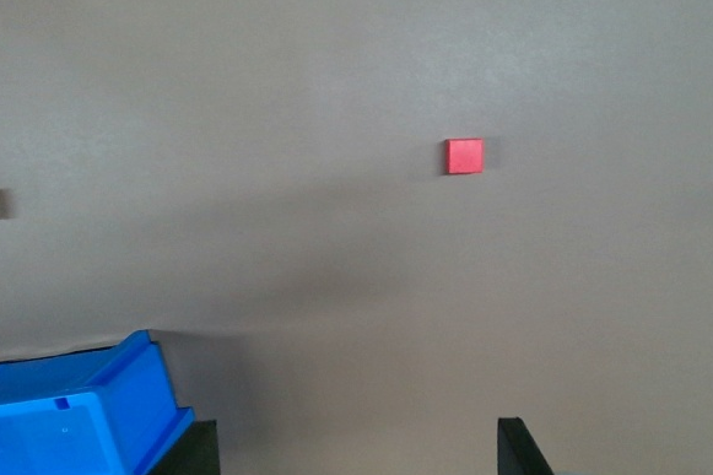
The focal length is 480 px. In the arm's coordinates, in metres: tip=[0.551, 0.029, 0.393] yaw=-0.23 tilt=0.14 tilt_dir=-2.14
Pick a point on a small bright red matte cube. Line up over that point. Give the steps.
Small bright red matte cube: pixel (464, 151)
Where the gripper would land: (393, 220)
Gap right in the image ~ 0.077 m
Gap up in the image ~ 0.078 m
Image right, in the arm's axes = (cos(yaw), sin(yaw)) = (cos(-0.23), sin(-0.23)) = (0.974, -0.228)
Image up, in the arm's axes = (-sin(yaw), cos(yaw)) = (0.228, 0.974)
Move = gap right * image right + gap up * image up = 0.077 * (0.974, -0.228) + 0.078 * (0.228, 0.974) = (0.093, 0.058) m
Goal = tip + move = (0.551, 0.029) + (0.093, 0.058) = (0.644, 0.087) m
Distance to move = sqrt(0.093**2 + 0.058**2) = 0.110 m
Lined up before the move (within 0.02 m)? 0.110 >= 0.02, so no
